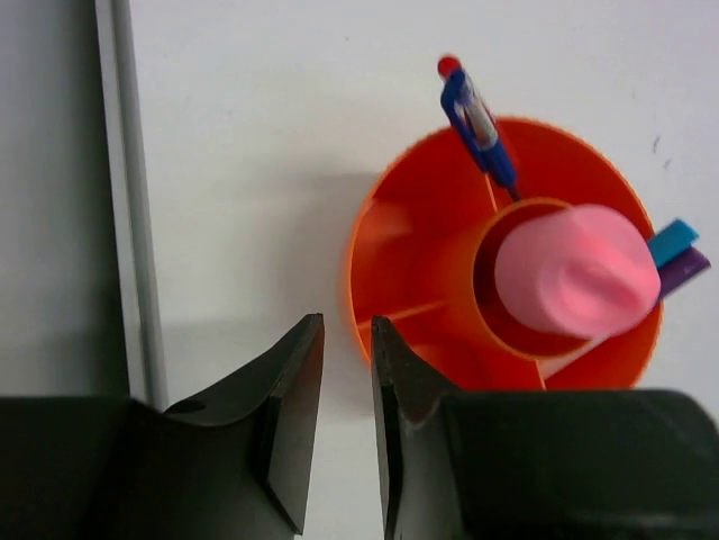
Input: What depth does the camera see pixel column 335, row 269 at?
Output: Roughly 275 mm.
Input: please estimate depth for pixel column 84, row 378
Output: Roughly 283 mm.
Input: Pixel column 94, row 111 to pixel column 464, row 509, how far?
Output: Roughly 358 mm.
Input: Please tell me the depth of pixel column 464, row 509 as seen from the camera.
Output: Roughly 37 mm.
Input: Would you say pixel column 94, row 111 sits under 600 mm away from the camera? Answer yes or no.
Output: Yes.
